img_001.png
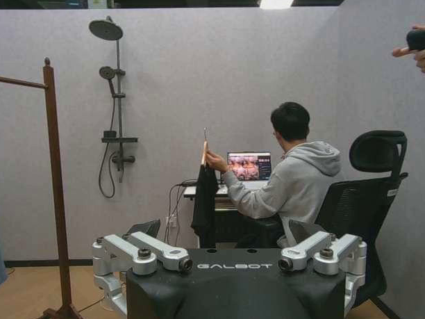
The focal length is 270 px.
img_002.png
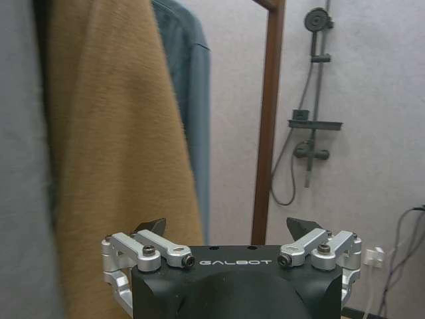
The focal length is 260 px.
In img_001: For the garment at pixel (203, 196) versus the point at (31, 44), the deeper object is the point at (31, 44).
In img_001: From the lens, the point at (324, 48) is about 2.24 m away.
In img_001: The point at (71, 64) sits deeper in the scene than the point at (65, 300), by 0.70 m.
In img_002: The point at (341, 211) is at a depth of 1.49 m.
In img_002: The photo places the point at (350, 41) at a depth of 1.40 m.
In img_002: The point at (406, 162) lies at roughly 1.35 m from the camera.
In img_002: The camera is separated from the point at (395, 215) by 1.39 m.
